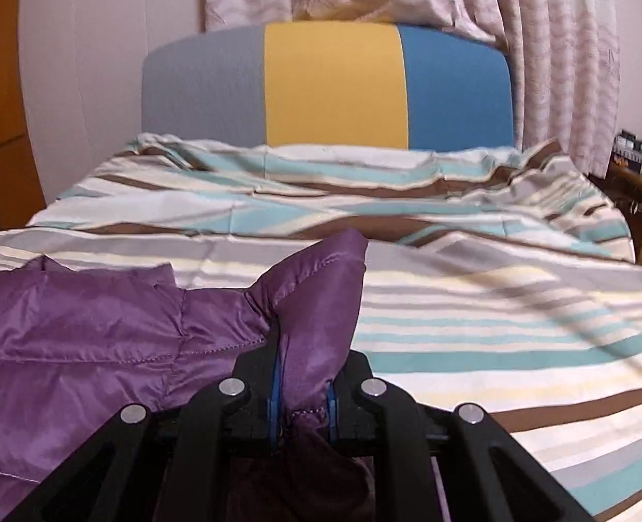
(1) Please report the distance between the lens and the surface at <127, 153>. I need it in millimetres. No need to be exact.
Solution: about 729 mm
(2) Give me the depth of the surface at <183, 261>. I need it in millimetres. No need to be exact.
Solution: about 303 mm
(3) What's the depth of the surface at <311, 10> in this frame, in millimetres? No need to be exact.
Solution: about 771 mm
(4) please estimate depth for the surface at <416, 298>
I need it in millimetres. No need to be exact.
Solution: about 262 mm
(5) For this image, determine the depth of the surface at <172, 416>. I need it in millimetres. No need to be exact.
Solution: about 68 mm
